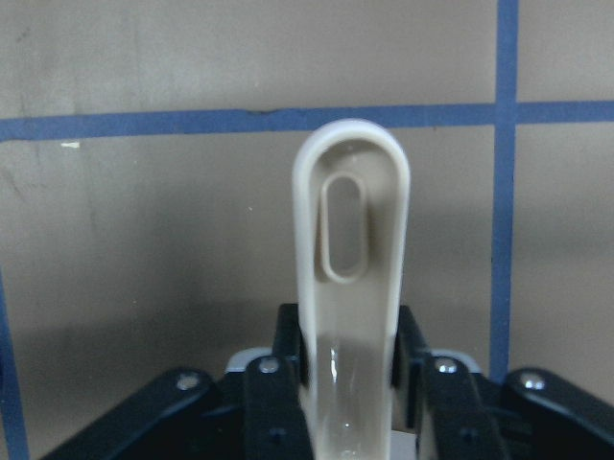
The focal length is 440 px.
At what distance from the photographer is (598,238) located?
21.3cm

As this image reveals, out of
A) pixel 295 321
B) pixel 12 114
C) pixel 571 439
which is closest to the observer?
pixel 571 439

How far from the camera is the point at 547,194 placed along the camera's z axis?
0.209 metres

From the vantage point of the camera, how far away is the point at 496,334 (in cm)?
21.7

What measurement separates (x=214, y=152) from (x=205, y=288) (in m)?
0.062

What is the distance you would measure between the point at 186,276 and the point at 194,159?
0.054 m

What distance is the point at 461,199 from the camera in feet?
0.679

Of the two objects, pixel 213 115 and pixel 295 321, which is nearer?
pixel 295 321

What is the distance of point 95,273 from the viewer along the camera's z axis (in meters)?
0.202

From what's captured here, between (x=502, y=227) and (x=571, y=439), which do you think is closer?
(x=571, y=439)

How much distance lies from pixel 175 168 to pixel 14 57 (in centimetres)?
8.2

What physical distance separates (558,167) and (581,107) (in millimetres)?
29

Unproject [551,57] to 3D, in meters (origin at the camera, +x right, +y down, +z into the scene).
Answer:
(0.109, -0.078, 0.201)

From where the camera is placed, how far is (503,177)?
207 mm

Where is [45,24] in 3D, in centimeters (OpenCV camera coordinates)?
(-11.4, -8.8, 18.9)

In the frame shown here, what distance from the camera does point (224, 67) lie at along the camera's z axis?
0.195m

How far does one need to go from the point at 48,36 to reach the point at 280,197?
121 millimetres

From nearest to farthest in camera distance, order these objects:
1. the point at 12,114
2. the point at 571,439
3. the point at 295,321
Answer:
the point at 571,439, the point at 295,321, the point at 12,114

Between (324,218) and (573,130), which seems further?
(573,130)

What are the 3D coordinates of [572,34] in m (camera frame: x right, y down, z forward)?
(0.119, -0.088, 0.201)

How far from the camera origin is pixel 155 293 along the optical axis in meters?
0.204

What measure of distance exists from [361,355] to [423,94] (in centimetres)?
11.9

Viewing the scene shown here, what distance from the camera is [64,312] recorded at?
0.204 metres
